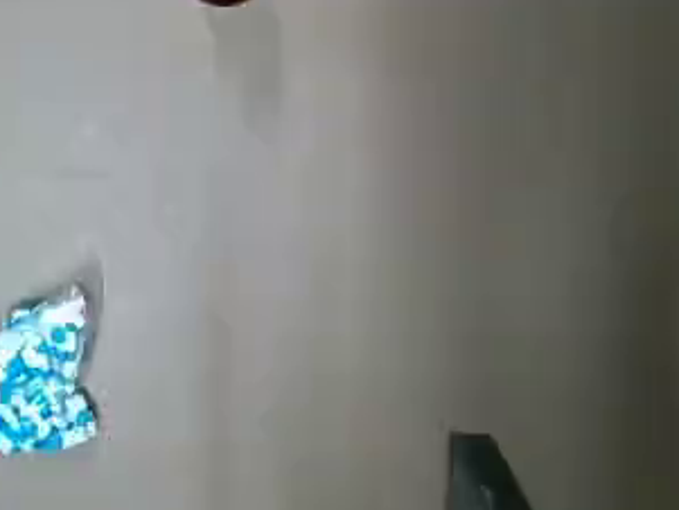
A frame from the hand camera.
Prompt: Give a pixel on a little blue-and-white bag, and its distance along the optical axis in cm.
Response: x=39, y=377, 59.8 centimetres

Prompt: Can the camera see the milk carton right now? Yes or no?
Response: no

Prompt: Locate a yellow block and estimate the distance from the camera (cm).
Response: I can't answer that: there isn't a yellow block in the photo.

